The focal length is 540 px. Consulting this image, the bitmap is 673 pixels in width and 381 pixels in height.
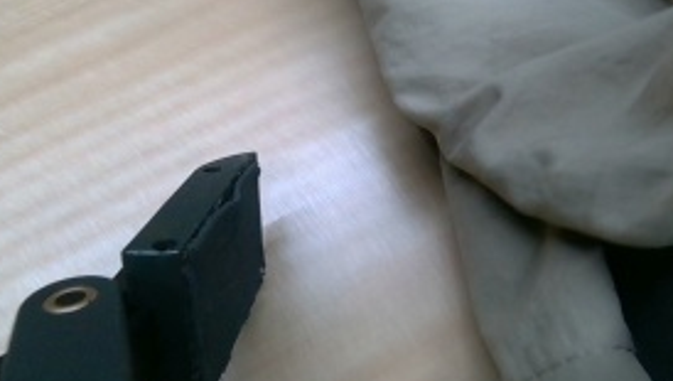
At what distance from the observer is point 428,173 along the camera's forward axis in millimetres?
98

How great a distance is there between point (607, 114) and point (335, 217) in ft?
0.200

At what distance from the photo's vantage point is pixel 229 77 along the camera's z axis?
0.128 m

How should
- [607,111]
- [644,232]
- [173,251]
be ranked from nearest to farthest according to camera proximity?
[173,251], [644,232], [607,111]

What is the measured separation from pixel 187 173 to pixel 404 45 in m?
0.055

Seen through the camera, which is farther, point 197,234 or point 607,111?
point 607,111

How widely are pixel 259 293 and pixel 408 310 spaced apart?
0.096ft

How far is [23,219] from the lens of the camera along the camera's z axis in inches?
4.50

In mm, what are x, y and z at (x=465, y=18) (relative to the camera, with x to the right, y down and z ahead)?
(31, -42, 126)

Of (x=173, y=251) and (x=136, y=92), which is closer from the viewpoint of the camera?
(x=173, y=251)

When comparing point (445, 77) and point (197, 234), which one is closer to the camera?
point (197, 234)

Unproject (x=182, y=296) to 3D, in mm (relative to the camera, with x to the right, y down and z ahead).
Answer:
(-18, 13, 66)

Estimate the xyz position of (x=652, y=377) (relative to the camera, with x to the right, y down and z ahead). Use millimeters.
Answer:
(47, 28, 78)

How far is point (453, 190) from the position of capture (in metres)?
0.098

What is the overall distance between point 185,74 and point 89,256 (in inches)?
1.85

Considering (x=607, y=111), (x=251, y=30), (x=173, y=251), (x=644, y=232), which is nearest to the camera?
(x=173, y=251)

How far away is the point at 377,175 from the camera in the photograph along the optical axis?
116 mm

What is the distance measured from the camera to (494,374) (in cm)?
8.7

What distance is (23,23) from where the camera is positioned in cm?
13.7

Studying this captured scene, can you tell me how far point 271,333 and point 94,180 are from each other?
5.1 centimetres

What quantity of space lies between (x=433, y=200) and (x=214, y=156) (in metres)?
0.050

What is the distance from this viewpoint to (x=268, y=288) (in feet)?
0.349

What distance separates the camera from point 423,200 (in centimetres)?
10.6
